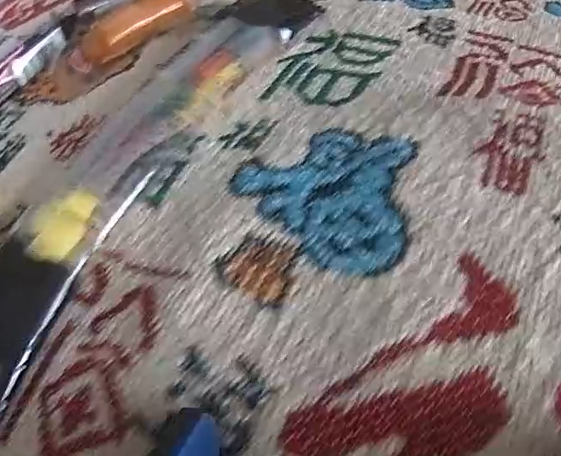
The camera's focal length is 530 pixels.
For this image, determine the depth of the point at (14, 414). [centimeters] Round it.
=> 13 cm
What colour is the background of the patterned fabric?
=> Beige
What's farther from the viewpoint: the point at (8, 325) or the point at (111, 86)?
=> The point at (111, 86)
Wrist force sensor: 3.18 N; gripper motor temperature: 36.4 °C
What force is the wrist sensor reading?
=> The wrist force sensor reads 3.18 N.
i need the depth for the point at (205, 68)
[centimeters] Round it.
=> 20 cm
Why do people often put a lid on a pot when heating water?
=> A lid keeps the heat in, so the water boils faster.
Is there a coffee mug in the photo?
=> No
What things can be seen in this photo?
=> Patterned fabric, clear plastic packaging, an orange object, a blue-tipped object
